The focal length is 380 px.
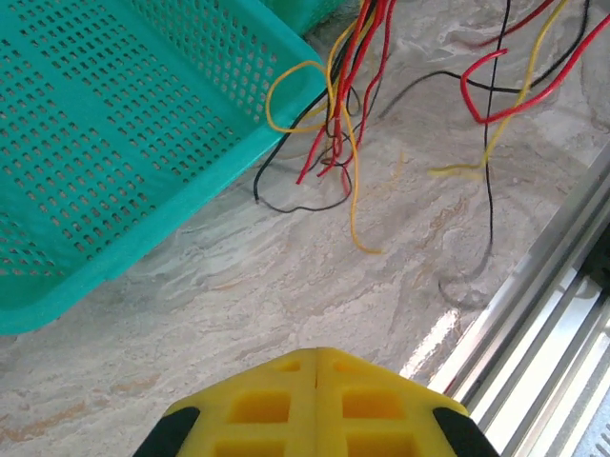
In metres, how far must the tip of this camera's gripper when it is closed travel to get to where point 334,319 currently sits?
0.231

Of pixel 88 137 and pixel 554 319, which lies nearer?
pixel 88 137

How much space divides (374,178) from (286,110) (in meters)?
0.143

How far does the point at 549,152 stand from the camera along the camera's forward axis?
0.410 m

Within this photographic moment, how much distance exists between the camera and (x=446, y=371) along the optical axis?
32.1 cm

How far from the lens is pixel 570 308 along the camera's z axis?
0.359 metres

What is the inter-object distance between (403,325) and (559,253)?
0.188m

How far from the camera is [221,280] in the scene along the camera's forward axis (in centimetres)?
31.3

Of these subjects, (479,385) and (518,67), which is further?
(518,67)

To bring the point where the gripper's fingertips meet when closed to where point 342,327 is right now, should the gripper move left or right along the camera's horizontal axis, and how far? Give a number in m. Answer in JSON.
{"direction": "right", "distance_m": 0.027}

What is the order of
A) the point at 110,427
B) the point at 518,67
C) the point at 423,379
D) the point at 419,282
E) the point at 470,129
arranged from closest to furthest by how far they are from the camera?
the point at 110,427
the point at 423,379
the point at 419,282
the point at 470,129
the point at 518,67

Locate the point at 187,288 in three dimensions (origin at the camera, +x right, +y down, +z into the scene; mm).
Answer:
(-100, 49, 306)

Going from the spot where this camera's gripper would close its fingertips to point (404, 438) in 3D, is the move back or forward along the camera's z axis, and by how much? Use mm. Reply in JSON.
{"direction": "back", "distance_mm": 35}

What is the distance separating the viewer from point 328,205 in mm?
348

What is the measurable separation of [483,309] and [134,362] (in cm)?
30.2

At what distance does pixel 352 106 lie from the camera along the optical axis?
384 mm

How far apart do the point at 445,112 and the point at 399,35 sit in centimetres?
10.7

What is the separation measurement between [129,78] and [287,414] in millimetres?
367

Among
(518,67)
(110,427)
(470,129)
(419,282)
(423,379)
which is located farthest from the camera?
(518,67)

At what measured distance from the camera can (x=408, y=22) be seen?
431 mm

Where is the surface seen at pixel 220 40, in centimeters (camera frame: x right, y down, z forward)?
(-7.4, -15.6, 30.7)

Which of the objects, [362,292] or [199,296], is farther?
[362,292]

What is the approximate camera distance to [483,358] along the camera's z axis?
330mm

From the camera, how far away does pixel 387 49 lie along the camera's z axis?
412mm

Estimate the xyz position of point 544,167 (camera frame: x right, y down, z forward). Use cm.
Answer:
(25.6, -6.8, 40.4)

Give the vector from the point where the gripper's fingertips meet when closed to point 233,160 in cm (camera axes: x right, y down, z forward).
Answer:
(-4.8, -7.8, 13.9)

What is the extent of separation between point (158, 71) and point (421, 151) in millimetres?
270
